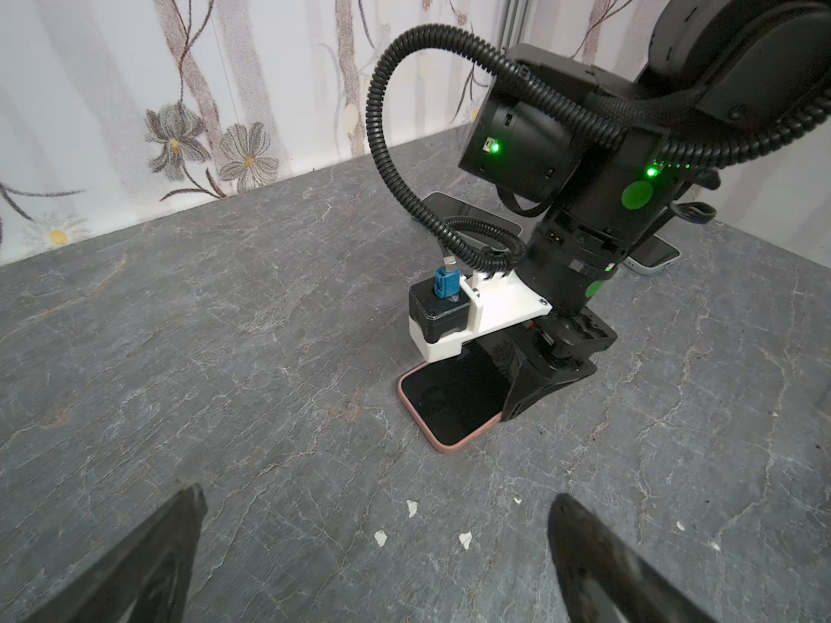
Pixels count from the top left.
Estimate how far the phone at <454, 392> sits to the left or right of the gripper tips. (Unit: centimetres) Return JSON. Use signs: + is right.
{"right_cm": 7.5}
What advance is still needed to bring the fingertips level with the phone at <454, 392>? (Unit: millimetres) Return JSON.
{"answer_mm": 186}
